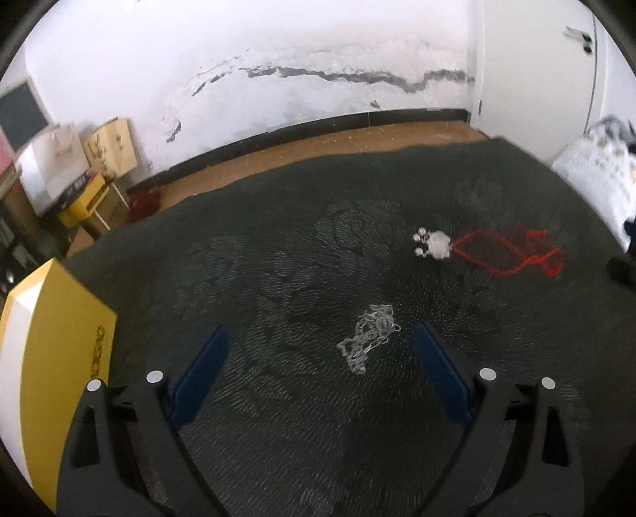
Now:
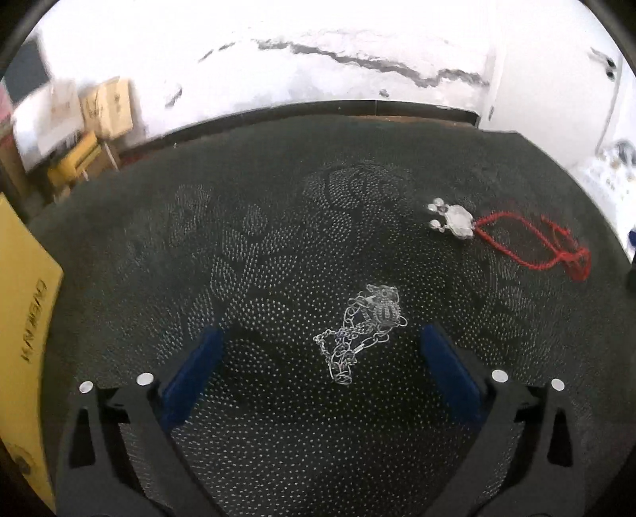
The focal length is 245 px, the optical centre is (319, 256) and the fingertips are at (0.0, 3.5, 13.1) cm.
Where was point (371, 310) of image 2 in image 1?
[374, 322]
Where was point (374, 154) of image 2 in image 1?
[369, 194]
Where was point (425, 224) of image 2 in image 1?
[411, 253]
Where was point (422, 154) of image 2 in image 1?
[409, 184]
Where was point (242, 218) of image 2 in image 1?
[273, 264]
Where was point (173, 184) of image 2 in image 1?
[206, 236]
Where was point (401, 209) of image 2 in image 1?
[392, 242]
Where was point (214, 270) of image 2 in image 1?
[259, 306]
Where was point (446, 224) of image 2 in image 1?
[428, 250]
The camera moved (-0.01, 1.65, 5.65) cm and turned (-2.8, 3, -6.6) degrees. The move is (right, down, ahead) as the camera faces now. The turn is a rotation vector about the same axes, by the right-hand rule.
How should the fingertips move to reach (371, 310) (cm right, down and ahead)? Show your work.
Match in image 1: (374, 322)
Lens distortion: too large to triangulate
Depth by eye ~ 12.0 cm
Right of the camera = (x - centre x) * depth / focal length = (371 - 319) * 12.0 / 245 = 2.5 cm
Down from the camera = (y - centre y) * depth / focal length = (310 - 256) * 12.0 / 245 = 2.6 cm
Offset = (right, down, depth) - fingertips = (2.5, 2.6, 12.0) - (0.0, 3.5, 13.1) = (2.5, -0.9, -1.1) cm
If I closed now, would that point be between the fingertips? maybe
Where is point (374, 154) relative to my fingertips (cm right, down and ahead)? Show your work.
Match in image 1: (369, 194)
Lens distortion: too large to triangulate
Depth by eye ~ 20.8 cm
Right of the camera ~ 5.1 cm
Down from the camera ~ -9.4 cm
Offset = (right, down, depth) - fingertips = (5.1, -9.4, 20.8) - (0.0, 3.5, 13.1) = (5.1, -12.9, 7.7) cm
If I closed now, would that point be between the fingertips? no
